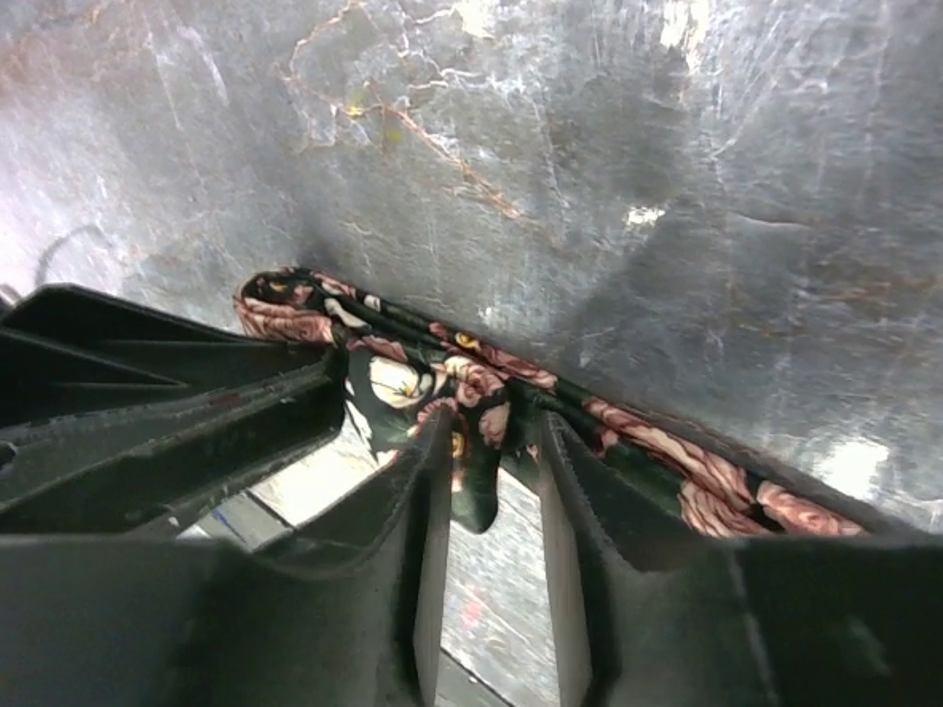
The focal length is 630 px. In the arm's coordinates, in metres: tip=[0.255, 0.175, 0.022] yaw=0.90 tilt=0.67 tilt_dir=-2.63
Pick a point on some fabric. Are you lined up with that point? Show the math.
Fabric: pixel (414, 364)
Going straight down, the gripper lands at: (496, 424)
Error right in the picture: about -0.027 m
Error up in the picture: about 0.005 m
Picture right, in the arm's axes = (cos(yaw), sin(yaw)) = (cos(0.90), sin(0.90)) = (0.622, 0.783)
Picture up, in the arm's axes = (-sin(yaw), cos(yaw)) = (-0.783, 0.622)
Move = error right * picture right + error up * picture up = -0.027 * (0.622, 0.783) + 0.005 * (-0.783, 0.622) = (-0.021, -0.018) m
Target = tip + move = (0.255, 0.175) + (-0.021, -0.018) = (0.234, 0.157) m
Distance to move = sqrt((-0.021)^2 + (-0.018)^2) = 0.028 m
Lined up (within 0.02 m)? 0.028 >= 0.02, so no
